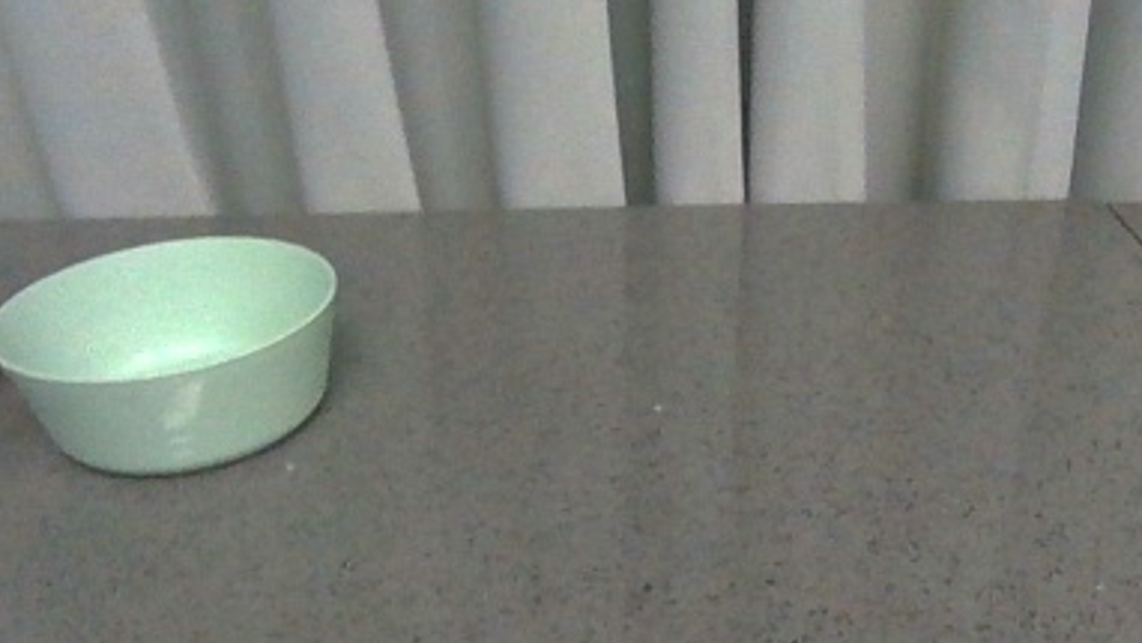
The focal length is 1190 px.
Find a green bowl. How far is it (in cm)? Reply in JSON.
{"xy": [222, 321], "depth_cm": 47.9}
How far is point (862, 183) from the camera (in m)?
0.644
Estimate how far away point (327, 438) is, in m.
0.425
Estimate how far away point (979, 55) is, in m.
0.601
